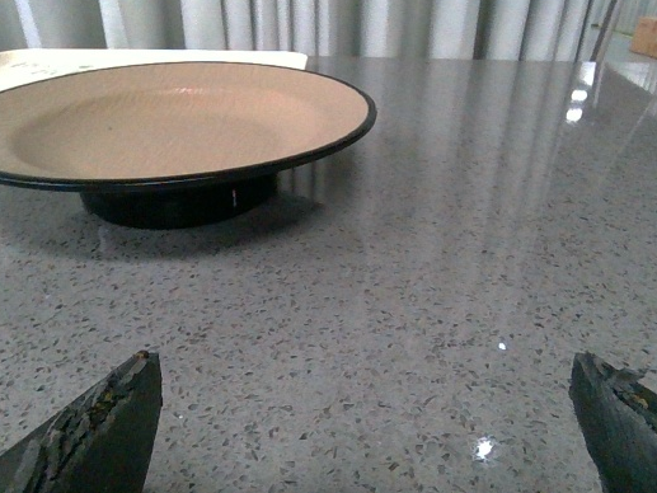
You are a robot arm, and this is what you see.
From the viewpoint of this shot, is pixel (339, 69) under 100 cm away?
Yes.
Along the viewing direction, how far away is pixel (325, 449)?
Roughly 14.3 cm.
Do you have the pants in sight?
No.
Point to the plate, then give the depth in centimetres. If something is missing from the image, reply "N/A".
(155, 128), 33.1 cm
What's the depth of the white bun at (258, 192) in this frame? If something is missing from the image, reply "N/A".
N/A
